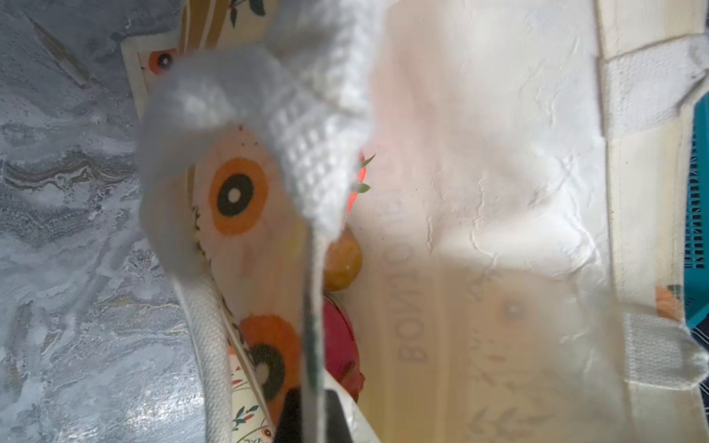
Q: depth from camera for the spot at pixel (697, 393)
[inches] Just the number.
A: 8.9
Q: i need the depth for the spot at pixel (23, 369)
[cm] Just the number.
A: 22.2
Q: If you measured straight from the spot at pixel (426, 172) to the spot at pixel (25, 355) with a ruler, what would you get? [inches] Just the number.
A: 12.7
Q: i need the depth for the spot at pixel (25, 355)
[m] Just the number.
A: 0.223
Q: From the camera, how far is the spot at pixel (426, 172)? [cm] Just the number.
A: 27.9
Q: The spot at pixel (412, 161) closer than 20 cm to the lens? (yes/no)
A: no
